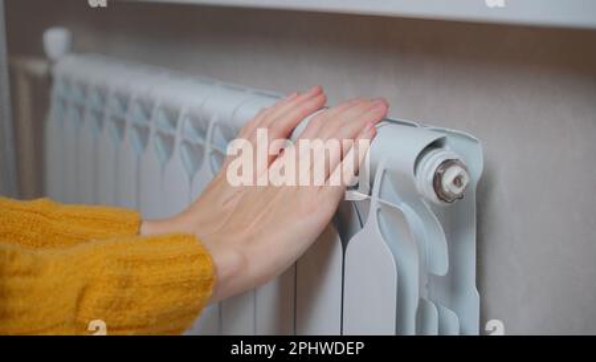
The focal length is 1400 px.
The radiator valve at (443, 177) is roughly 0.039 m across.
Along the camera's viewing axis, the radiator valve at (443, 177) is 1.083 m out.
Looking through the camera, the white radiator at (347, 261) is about 1.159 m away.
